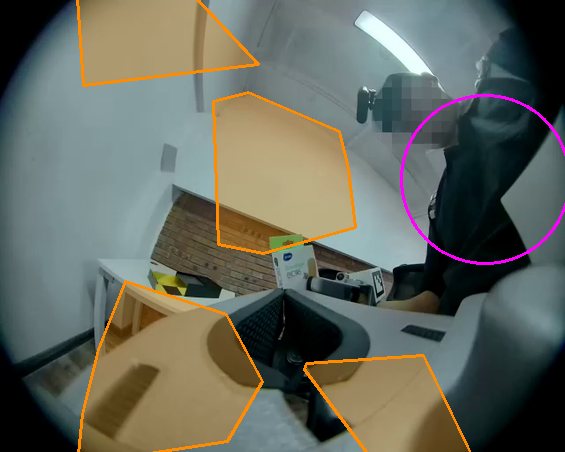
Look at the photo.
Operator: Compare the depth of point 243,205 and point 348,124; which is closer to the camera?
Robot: point 243,205
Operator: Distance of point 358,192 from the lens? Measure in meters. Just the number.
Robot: 1.75
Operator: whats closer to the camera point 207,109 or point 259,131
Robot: point 207,109
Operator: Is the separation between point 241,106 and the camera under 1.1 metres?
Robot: no
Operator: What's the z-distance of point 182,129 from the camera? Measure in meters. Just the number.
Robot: 0.85
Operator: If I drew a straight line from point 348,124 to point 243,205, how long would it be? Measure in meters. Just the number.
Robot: 1.94
